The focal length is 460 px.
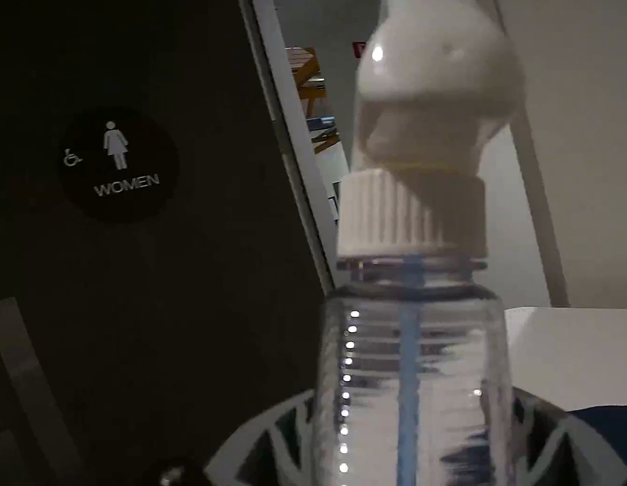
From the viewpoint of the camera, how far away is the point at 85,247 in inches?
46.55

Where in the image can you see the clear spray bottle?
[408, 386]

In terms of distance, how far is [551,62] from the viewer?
2.047 feet

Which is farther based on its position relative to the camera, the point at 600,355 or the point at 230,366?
the point at 230,366

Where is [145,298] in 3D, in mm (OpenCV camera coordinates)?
(-432, 140, 1234)

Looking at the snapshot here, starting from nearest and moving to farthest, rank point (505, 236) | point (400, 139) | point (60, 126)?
point (400, 139) < point (60, 126) < point (505, 236)

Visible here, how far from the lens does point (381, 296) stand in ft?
0.31

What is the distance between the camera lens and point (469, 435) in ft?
0.28

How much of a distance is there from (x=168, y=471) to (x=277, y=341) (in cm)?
133.8

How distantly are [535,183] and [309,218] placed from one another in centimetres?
89.4

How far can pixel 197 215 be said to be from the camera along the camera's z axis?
1.32 m

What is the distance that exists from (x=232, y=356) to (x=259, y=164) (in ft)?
1.86

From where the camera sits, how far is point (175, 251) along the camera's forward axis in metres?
1.28

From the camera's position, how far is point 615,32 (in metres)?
0.52

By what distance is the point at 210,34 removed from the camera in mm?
1393

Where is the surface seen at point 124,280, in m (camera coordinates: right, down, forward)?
(-0.478, 0.092, 1.215)

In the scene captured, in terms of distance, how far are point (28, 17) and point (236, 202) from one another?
0.72 metres

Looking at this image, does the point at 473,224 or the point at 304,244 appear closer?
the point at 473,224
